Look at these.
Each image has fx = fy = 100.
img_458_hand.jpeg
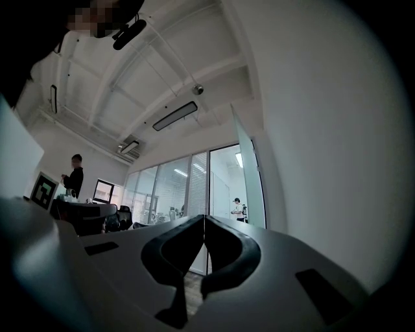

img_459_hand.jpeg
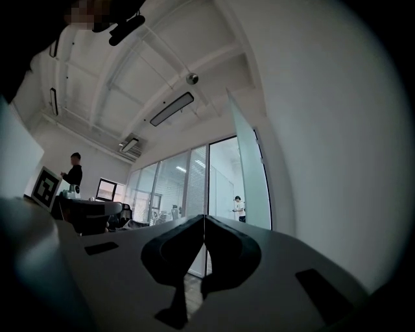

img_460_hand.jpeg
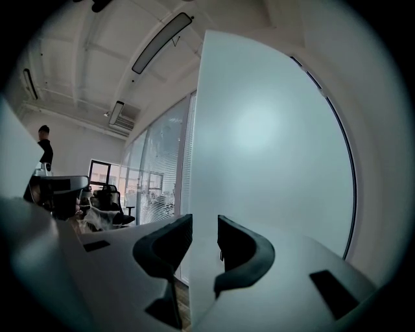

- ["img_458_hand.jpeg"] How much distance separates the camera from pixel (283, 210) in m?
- Looks like 1.04 meters.
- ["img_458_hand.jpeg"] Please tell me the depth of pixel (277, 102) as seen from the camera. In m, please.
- 0.67 meters.
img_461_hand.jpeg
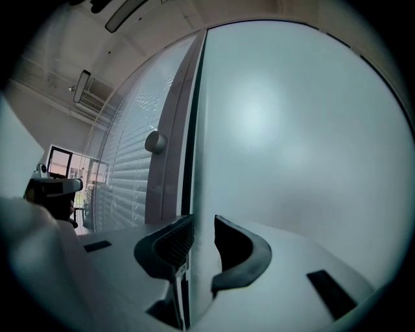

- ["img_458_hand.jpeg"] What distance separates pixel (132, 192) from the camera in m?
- The depth is 2.93 meters.
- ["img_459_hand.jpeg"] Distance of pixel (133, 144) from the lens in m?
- That's 2.64 meters.
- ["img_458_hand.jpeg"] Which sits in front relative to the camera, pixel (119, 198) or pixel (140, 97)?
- Pixel (140, 97) is closer to the camera.
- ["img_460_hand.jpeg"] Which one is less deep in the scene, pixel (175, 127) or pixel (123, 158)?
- Pixel (175, 127), I think.
